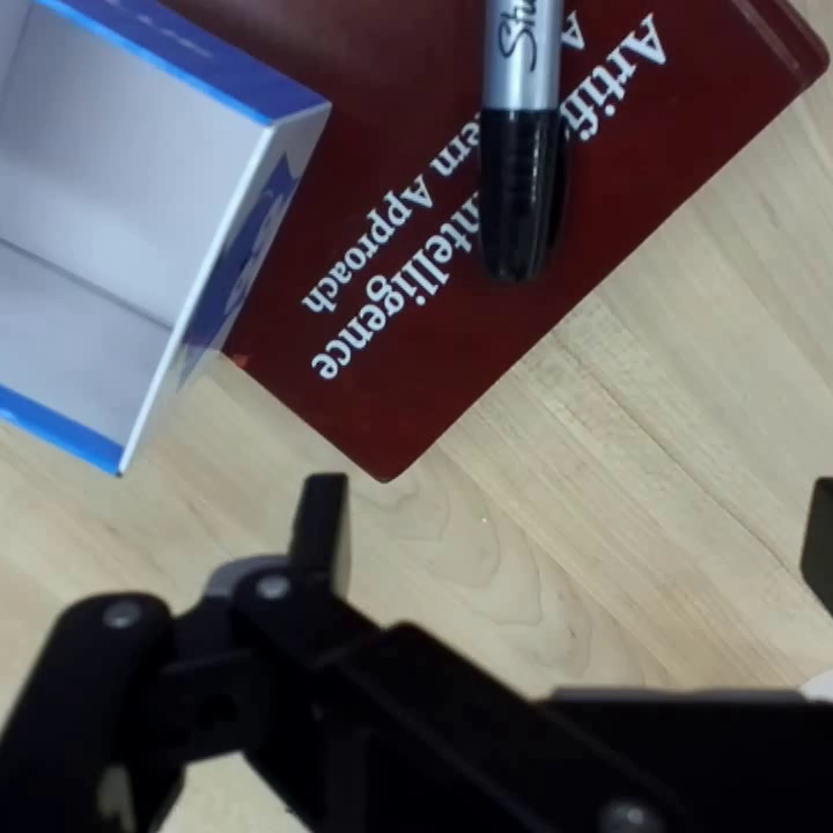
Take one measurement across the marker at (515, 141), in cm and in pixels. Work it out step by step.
True size: about 2.4 cm
Endpoints: (479, 141), (565, 141)
Apparent size = 565 - 479 = 86 px
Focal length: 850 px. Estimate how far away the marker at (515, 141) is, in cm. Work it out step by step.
Distance from the camera = focal length * true size / apparent size = 850 * 2.4 / 86 = 23.7 cm
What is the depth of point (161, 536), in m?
0.35
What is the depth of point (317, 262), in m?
0.27
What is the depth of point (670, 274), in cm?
30.8
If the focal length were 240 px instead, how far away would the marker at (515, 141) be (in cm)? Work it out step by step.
Distance from the camera = focal length * true size / apparent size = 240 * 2.4 / 86 = 6.7 cm
